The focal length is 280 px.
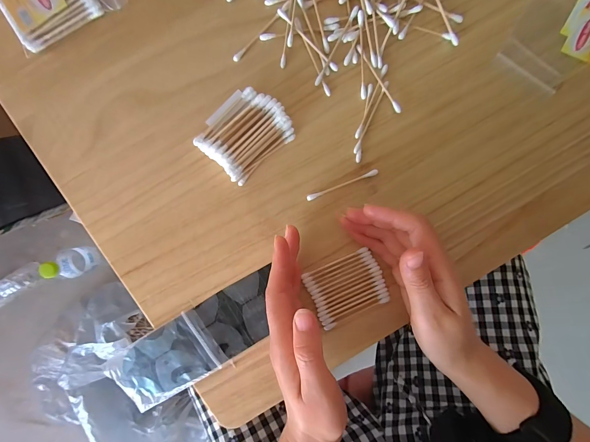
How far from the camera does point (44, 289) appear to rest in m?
0.783

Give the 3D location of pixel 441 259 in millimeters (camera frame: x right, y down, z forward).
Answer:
(106, 28, 204)

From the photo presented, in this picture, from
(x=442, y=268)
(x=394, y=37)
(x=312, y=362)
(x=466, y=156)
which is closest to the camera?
(x=312, y=362)

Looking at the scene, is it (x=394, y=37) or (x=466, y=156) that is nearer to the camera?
(x=394, y=37)

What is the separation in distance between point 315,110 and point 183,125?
0.122m

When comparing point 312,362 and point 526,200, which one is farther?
point 526,200

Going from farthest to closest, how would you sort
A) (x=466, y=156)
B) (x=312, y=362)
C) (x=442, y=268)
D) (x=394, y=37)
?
(x=466, y=156) → (x=394, y=37) → (x=442, y=268) → (x=312, y=362)

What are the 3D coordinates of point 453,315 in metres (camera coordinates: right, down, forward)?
(0.111, 0.066, 0.196)

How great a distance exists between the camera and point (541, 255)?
3.720ft

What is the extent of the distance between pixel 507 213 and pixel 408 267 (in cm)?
16.8

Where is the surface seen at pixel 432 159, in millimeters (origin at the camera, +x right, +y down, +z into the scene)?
(135, -60, 276)

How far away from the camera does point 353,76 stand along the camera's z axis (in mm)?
258

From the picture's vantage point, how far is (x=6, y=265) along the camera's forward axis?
754 mm

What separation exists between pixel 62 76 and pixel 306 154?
8.95 inches

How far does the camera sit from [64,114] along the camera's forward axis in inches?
9.91

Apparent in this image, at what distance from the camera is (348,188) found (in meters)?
0.269

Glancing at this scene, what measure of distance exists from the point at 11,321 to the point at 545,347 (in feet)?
6.420

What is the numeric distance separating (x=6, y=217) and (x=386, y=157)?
0.864 meters

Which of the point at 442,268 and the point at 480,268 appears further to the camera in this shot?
the point at 480,268

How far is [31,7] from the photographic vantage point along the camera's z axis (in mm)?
227

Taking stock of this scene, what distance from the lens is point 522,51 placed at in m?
0.271

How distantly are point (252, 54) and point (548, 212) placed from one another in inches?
12.90

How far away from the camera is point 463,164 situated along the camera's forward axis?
0.279m
